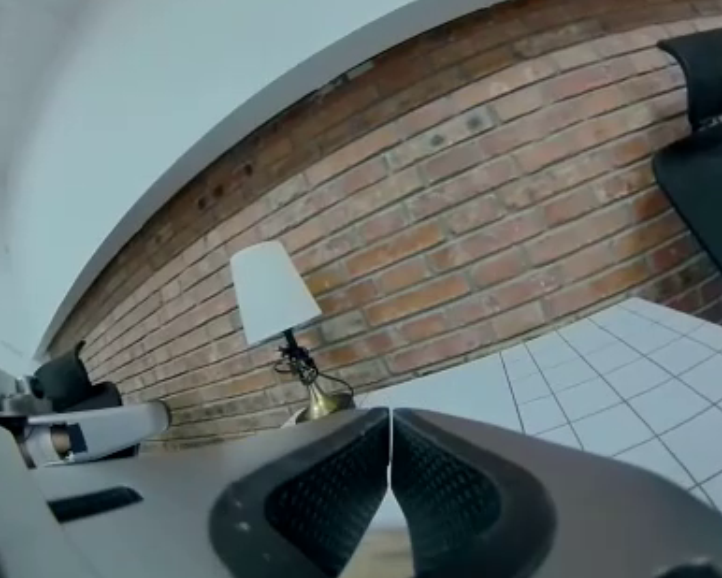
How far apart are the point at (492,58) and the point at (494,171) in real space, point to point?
About 26.0cm.
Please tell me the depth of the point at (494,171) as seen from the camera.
About 50.0cm.
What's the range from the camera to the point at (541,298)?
About 50.2cm.
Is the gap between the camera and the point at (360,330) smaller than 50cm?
Nope.
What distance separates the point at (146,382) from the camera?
About 101.9cm.
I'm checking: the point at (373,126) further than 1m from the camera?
Nope.
